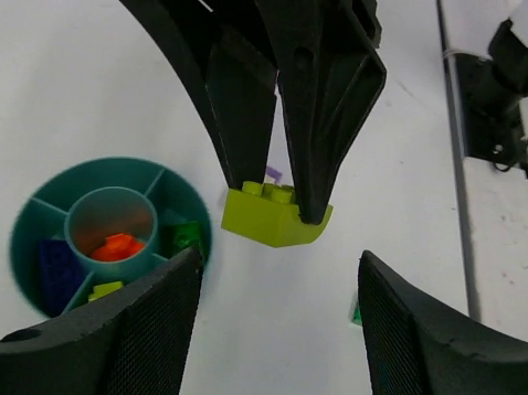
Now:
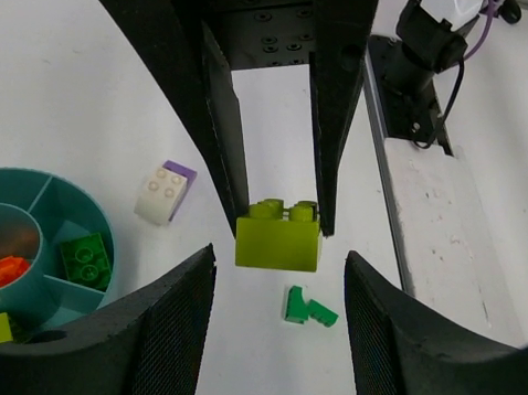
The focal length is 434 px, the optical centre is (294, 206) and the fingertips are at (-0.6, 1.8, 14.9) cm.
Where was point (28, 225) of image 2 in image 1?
[144, 208]
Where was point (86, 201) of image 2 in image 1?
[190, 192]
